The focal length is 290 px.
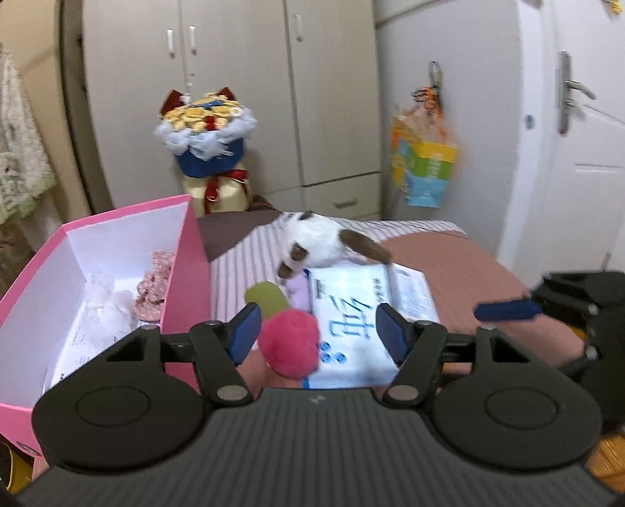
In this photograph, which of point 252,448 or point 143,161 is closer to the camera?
point 252,448

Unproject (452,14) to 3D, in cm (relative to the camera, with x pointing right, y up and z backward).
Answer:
(36.9, 61.2, -54.1)

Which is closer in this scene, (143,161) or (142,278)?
(142,278)

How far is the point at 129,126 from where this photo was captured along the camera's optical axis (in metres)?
0.75

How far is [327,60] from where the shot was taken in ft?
2.89

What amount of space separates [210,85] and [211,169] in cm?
33.6

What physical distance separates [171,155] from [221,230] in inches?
21.91

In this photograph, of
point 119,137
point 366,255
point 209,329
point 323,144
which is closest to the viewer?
point 209,329

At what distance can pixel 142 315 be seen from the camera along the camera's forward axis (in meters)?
0.27

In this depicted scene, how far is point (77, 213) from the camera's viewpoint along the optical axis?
34.46 inches

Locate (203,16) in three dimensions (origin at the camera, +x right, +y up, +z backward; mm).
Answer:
(-355, 712, -667)

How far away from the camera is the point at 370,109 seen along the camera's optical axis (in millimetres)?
1023

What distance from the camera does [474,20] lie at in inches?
18.83

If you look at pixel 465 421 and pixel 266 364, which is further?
pixel 266 364

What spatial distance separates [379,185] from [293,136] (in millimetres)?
435

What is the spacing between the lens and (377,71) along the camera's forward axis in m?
0.96

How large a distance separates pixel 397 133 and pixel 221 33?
25.77 inches

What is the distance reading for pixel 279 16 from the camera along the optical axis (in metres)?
0.75

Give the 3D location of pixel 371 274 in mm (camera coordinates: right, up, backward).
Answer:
(54, -32, -276)

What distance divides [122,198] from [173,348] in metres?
0.99

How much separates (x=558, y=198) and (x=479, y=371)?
0.85 meters

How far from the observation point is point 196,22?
0.67m

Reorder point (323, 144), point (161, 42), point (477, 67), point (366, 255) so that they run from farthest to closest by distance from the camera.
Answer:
point (323, 144) > point (161, 42) > point (477, 67) > point (366, 255)
